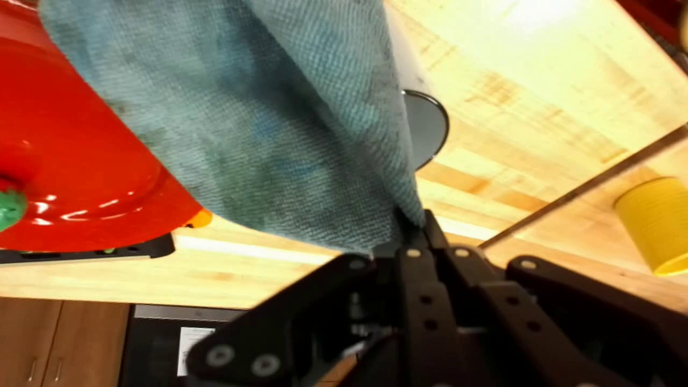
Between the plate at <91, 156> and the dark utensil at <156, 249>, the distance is 14 centimetres.
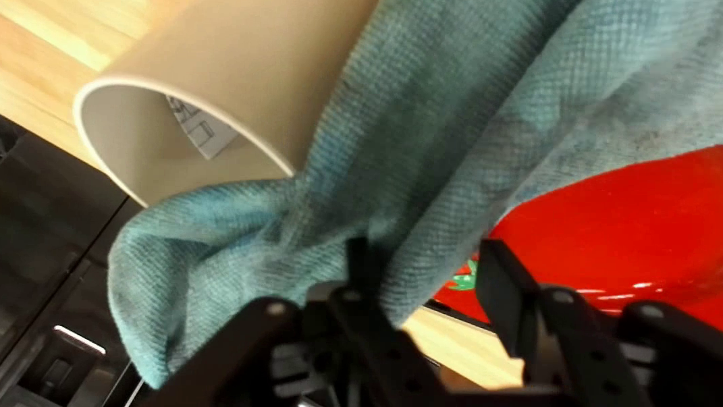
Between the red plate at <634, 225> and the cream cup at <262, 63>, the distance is 23 centimetres.
